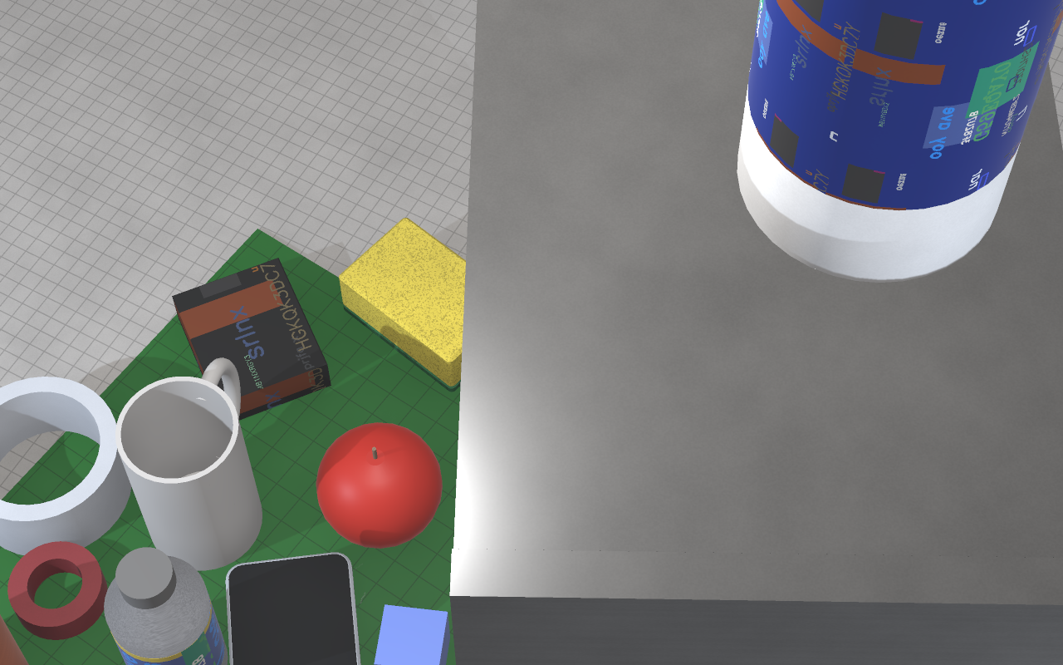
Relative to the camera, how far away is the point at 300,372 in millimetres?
1197

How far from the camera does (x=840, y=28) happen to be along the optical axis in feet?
1.765

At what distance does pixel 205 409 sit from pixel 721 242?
21.66 inches

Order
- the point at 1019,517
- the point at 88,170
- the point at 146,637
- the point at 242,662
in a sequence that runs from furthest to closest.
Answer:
the point at 88,170, the point at 242,662, the point at 146,637, the point at 1019,517

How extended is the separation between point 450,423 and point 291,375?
0.103 m

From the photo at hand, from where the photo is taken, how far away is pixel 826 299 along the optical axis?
0.625 m

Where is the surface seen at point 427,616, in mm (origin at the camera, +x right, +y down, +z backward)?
(-59, 161, -1101)

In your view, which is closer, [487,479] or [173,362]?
[487,479]

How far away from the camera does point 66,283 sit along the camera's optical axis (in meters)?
1.269

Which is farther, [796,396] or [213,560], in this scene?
[213,560]

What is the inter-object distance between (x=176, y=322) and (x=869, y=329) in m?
0.714

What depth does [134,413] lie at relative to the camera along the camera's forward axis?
1.097m

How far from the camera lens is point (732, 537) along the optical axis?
580mm

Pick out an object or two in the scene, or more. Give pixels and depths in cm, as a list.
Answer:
- sponge [411, 298]: 121.2 cm

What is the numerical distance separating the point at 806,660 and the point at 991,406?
0.321ft

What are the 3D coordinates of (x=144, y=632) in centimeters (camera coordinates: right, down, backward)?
(-20.6, 16.0, -103.6)

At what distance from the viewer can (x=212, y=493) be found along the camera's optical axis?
108.4 centimetres

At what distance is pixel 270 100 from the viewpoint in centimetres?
134.9
